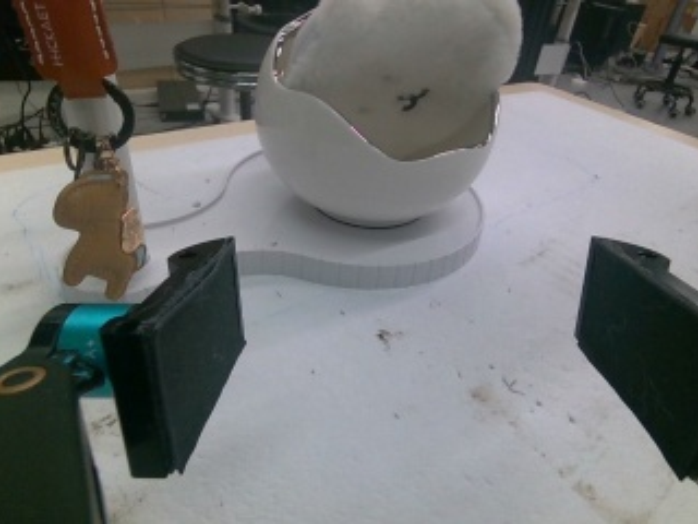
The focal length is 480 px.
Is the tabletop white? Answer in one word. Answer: Yes
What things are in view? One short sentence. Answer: A fluffy white object in an eggshell-shaped holder, a keychain with a brown animal figure, a white table, a stool and dark gripper jaws are in view.
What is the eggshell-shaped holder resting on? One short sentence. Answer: It is resting on a flat white base with a curved edge.
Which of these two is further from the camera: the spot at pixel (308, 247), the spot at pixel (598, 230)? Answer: spot at pixel (598, 230)
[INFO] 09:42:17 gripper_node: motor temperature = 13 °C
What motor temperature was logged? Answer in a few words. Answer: 13 °C
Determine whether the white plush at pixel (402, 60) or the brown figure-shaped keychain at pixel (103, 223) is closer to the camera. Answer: brown figure-shaped keychain
